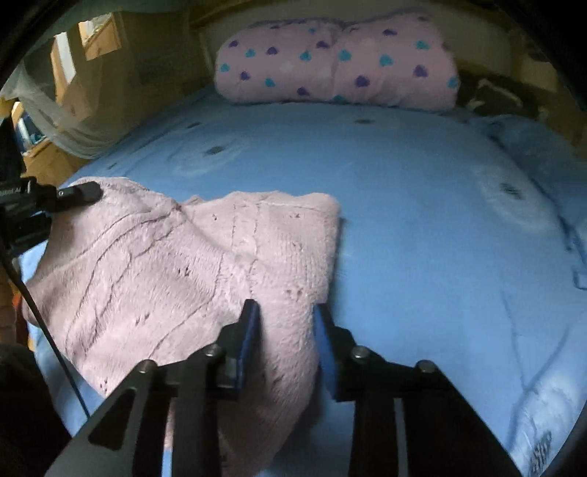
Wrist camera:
Guess how far the blue bed sheet seen at (421, 228) is from the lens. A rough figure will do. -> 0.20 m
Which sits in front relative to the camera, point (272, 131) or point (120, 335)? -> point (120, 335)
Is the small fluffy pink knitted garment seen at (176, 271) or point (242, 427) the nearer one? -> point (242, 427)
the depth at point (277, 407)? A rough figure will do. -> 0.09 m
Need depth of point (152, 115) from the camera. A rough figure will do. -> 0.92 m
which is nearer, point (190, 295) or point (396, 113) -> point (190, 295)
